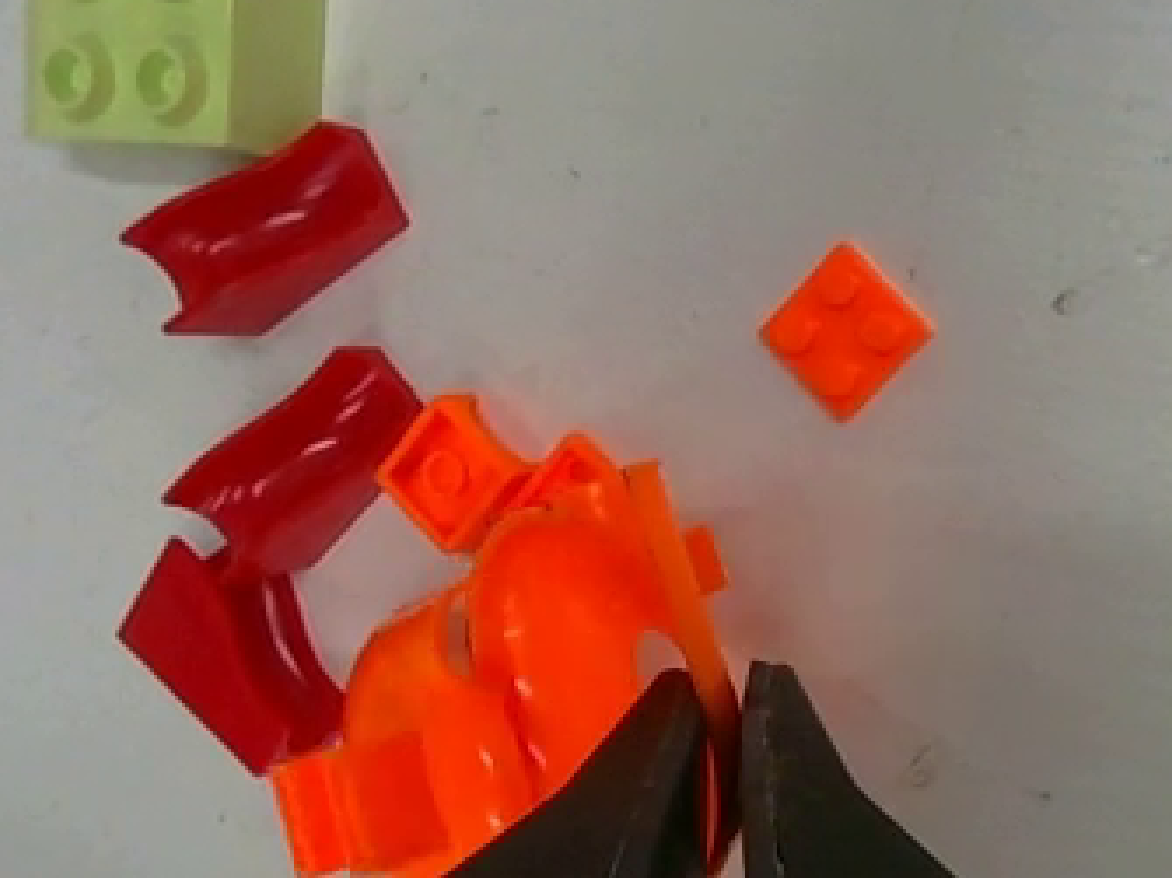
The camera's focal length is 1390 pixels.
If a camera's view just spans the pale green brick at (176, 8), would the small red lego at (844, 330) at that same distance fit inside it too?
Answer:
yes
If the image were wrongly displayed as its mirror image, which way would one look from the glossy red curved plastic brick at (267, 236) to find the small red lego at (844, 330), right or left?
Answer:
left
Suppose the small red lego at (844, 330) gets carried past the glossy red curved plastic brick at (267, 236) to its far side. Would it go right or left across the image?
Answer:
left
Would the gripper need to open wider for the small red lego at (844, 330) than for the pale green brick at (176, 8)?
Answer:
no
